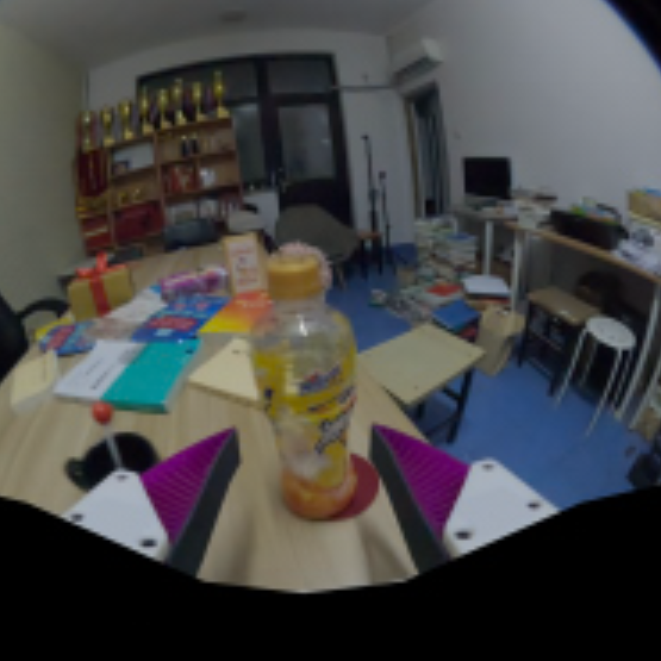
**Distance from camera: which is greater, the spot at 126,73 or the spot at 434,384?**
The spot at 126,73.

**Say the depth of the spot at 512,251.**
227.1 centimeters.

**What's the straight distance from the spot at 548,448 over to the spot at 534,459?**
12.1 centimeters.

